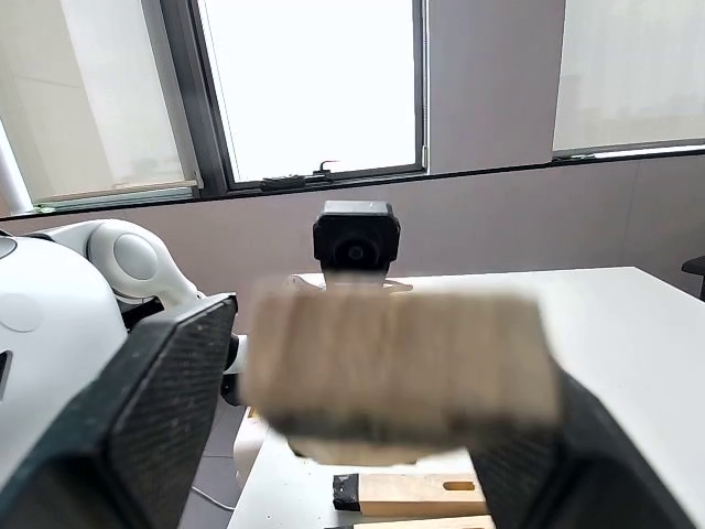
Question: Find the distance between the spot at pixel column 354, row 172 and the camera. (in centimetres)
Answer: Approximately 130.2 cm.

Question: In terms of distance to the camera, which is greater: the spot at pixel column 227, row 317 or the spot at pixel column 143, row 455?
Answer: It would be the spot at pixel column 227, row 317.

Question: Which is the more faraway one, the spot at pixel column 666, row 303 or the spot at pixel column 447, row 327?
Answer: Probably the spot at pixel column 666, row 303.

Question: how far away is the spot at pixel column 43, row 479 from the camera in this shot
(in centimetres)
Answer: Roughly 4.5 cm from the viewpoint.

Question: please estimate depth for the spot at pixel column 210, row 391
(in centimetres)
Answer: It's 8.3 cm away.

